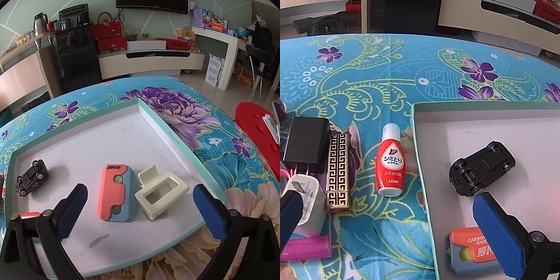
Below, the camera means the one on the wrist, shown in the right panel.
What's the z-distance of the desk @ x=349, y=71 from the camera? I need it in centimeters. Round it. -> Depth: 27 cm.
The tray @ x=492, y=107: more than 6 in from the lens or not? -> yes
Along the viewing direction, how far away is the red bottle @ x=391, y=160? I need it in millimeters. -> Around 183 mm.
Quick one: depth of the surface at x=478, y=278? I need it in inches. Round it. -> It's about 6 in away.
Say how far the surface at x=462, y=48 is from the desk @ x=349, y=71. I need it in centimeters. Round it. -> I get 21 cm.
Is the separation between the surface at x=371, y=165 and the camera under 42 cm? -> yes
